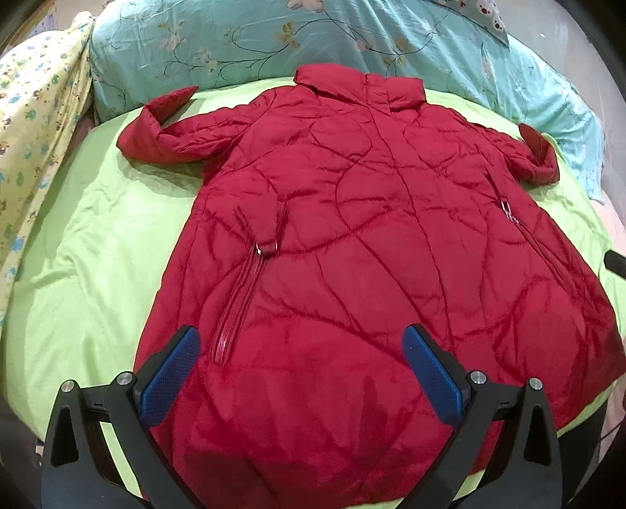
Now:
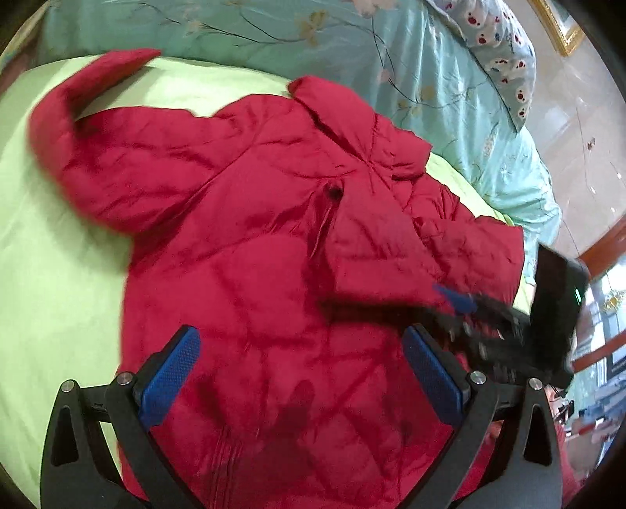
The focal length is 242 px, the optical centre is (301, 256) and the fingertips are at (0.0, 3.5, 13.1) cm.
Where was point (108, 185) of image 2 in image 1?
[185, 140]
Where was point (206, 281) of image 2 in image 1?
[248, 173]
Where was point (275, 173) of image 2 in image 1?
[286, 119]
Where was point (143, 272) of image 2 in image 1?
[210, 179]
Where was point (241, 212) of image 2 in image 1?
[266, 139]
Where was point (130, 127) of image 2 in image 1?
[193, 124]
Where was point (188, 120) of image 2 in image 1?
[226, 109]
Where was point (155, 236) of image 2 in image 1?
[217, 160]
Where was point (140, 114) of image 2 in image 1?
[197, 117]
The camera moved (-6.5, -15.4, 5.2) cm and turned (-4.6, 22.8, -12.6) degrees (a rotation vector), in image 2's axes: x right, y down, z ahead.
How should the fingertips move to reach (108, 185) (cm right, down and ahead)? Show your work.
Match in image 1: (185, 140)
Lens distortion: too large to triangulate
Estimated depth ~ 12.0 cm
Right of the camera ~ -13.1 cm
Down from the camera ~ -4.8 cm
From the fingertips = (right, down, depth) - fingertips = (-13.1, -4.8, 12.0) - (0.0, 3.5, 13.1) = (-13.1, -8.3, -1.1) cm
If I closed now, would that point be between the fingertips? no
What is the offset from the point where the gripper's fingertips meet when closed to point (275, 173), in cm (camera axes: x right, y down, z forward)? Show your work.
Match in image 1: (286, 119)
Lens distortion: too large to triangulate
Estimated depth ~ 20.6 cm
Right of the camera ~ -2.4 cm
Down from the camera ~ -7.4 cm
From the fingertips = (right, down, depth) - fingertips = (-2.4, -7.4, 20.6) - (0.0, 3.5, 13.1) = (-2.4, -10.9, 7.5) cm
If I closed now, would that point be between the fingertips? no
